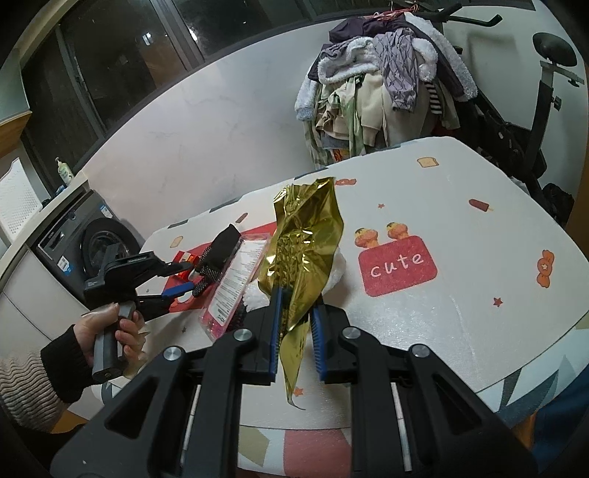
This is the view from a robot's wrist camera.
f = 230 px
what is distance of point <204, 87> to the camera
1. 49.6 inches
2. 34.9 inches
2
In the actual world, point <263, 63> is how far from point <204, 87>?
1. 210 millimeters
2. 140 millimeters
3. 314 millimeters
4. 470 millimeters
3
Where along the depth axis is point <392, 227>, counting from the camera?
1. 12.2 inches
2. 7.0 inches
1
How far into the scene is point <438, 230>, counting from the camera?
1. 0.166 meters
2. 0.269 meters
2
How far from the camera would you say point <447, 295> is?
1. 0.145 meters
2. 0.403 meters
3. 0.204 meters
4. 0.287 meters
3
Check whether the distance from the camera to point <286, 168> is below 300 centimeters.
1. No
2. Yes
2
